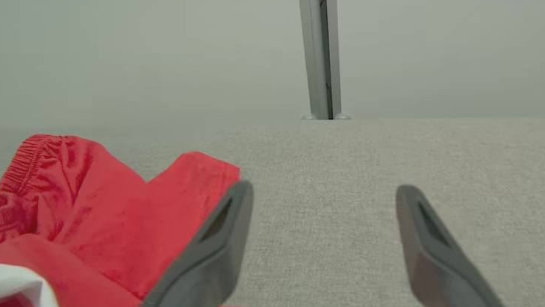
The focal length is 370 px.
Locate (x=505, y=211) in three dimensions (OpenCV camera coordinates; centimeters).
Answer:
(17.2, 4.2, 24.4)

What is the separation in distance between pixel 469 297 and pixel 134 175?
0.288 metres

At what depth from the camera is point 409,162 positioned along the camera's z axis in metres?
0.319

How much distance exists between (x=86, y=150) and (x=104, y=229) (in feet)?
0.401

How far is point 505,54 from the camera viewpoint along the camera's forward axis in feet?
1.935

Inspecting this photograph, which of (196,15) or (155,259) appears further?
(196,15)

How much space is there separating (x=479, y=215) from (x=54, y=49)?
0.881 metres

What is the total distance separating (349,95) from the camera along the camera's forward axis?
713 mm

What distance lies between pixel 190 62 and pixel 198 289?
0.736 metres

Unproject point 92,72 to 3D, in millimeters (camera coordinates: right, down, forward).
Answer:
(-373, -170, 836)

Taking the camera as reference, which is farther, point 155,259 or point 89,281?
point 155,259

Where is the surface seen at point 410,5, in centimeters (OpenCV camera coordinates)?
(23.5, -25.3, 60.3)

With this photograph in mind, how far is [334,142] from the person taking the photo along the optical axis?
1.230 feet

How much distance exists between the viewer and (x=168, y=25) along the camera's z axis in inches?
29.18

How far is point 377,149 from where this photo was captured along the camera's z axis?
0.351m

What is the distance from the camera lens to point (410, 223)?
0.087 m

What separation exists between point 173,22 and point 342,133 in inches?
18.97

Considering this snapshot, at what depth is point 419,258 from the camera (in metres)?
0.078

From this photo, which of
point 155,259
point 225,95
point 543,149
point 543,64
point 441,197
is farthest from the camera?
point 225,95

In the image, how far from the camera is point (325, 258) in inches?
9.19

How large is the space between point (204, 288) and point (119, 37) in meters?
0.801

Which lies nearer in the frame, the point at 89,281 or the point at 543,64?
the point at 89,281

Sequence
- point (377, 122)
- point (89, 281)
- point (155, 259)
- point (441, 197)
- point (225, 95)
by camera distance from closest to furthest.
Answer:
point (89, 281) → point (155, 259) → point (441, 197) → point (377, 122) → point (225, 95)
